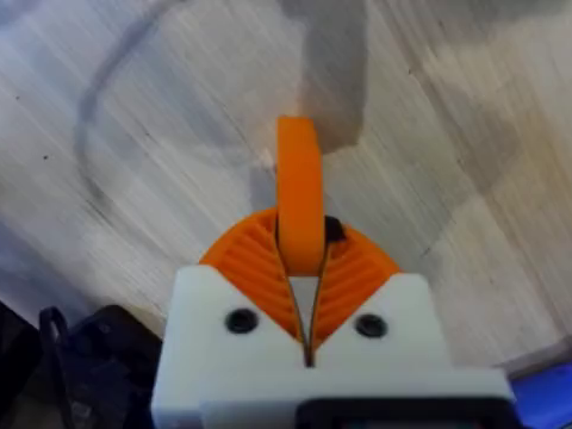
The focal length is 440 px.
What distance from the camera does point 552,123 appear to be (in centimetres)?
22.6

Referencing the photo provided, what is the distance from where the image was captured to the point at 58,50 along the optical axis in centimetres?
22.2

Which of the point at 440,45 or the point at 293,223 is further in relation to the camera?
the point at 440,45

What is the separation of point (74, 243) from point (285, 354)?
0.684ft

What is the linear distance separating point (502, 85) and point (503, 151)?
3.8cm

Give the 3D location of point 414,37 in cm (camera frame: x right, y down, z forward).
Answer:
(6.2, -8.6, 20.9)

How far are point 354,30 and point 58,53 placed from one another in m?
0.149

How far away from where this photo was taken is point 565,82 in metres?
0.215

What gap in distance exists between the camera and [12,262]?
0.963 ft

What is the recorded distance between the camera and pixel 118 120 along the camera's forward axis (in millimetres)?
239

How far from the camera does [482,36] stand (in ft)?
0.678

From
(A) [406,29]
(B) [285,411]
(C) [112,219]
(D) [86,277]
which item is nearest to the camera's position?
(B) [285,411]

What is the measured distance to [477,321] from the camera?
300mm

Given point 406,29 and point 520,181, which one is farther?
point 520,181

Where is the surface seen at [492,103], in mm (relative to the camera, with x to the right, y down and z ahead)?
(108, -58, 222)

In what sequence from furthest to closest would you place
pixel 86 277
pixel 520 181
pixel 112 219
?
pixel 86 277 → pixel 112 219 → pixel 520 181

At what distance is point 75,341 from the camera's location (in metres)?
0.305

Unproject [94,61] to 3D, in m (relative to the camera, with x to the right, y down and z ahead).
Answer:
(-0.097, -0.078, 0.224)

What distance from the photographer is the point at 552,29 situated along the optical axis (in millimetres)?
203

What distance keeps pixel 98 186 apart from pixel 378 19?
0.595 feet

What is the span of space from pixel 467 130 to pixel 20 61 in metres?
0.236

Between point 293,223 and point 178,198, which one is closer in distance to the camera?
point 293,223

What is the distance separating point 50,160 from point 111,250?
67 millimetres
